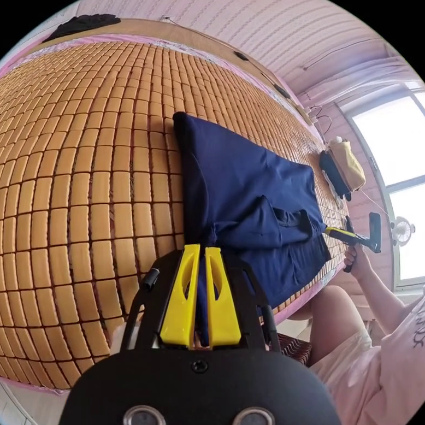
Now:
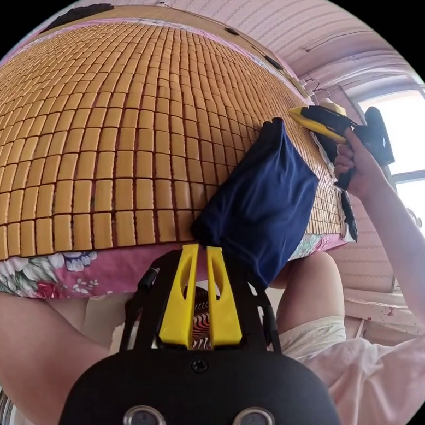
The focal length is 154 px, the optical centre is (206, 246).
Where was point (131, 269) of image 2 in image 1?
hidden
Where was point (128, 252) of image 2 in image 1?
hidden
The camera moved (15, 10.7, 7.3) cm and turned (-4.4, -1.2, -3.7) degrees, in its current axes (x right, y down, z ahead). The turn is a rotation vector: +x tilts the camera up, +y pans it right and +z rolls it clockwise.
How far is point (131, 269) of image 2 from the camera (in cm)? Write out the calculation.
In image 1: hidden, so can't triangulate
Depth ≈ 15.2 cm
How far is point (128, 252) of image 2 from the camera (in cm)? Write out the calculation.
In image 1: hidden, so can't triangulate
Depth ≈ 14.6 cm
